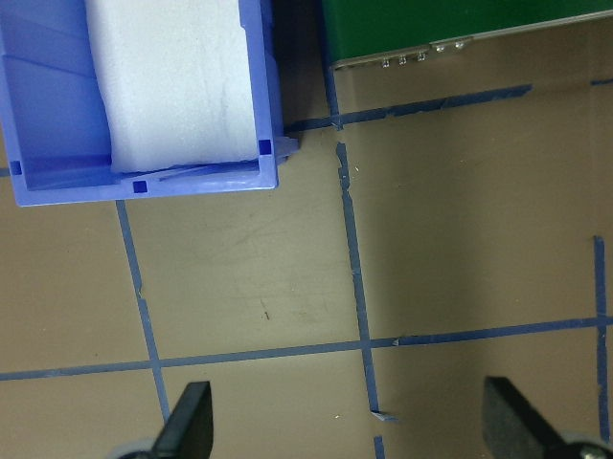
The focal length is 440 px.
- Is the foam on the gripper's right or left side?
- left
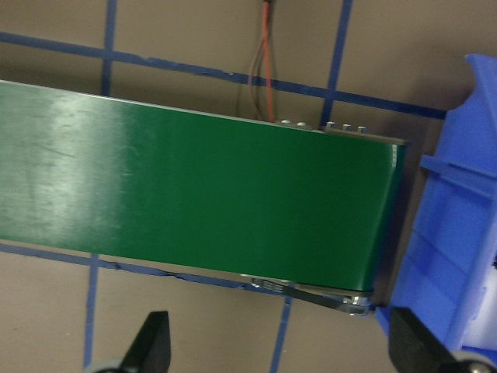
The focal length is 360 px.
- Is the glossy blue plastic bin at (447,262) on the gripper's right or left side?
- right
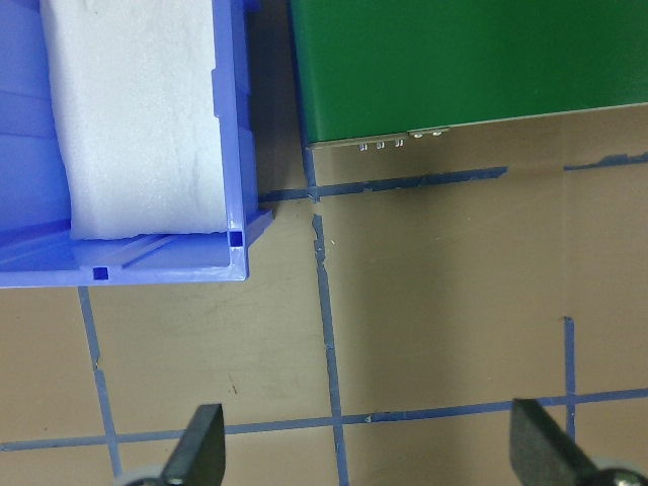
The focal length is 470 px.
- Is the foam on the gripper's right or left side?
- left
